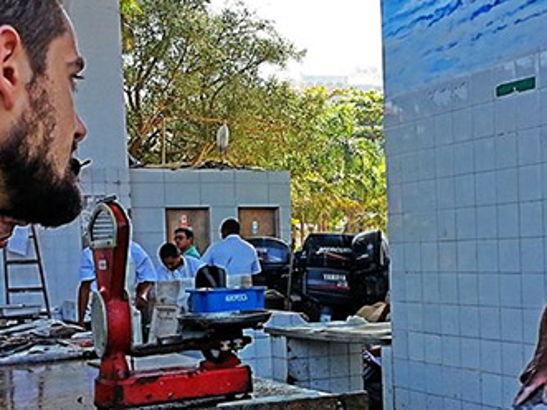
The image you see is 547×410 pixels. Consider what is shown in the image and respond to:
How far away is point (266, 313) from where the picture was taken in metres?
4.31

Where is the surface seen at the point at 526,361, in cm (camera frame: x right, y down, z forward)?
(175, 108, 598)

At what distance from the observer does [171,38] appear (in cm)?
2587

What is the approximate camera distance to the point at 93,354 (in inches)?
276

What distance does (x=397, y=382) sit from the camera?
7552mm

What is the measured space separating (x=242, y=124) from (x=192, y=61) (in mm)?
2308

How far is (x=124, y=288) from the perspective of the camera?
4271 millimetres

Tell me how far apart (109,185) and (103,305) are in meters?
8.21

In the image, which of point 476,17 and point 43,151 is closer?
point 43,151

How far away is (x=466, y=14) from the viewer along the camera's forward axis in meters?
6.70

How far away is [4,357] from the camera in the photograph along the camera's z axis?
6905mm

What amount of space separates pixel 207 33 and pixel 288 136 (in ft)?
13.0

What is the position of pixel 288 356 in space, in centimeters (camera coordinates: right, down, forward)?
(15, 153, 890)

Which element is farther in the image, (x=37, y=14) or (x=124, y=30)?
(x=124, y=30)

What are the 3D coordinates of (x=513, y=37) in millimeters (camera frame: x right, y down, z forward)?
(1671, -1164, 6208)

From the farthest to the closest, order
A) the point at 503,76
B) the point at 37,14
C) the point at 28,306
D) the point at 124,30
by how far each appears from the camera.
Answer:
the point at 124,30
the point at 28,306
the point at 503,76
the point at 37,14

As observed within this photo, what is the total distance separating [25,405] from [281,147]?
23.5 meters

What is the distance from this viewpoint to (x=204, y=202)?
16141 mm

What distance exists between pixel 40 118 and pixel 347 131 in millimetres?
34743

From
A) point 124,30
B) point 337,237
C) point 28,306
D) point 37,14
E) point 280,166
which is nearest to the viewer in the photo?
point 37,14

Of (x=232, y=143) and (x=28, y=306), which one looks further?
(x=232, y=143)

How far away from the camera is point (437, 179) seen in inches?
274

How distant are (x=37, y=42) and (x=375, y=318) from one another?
381 inches
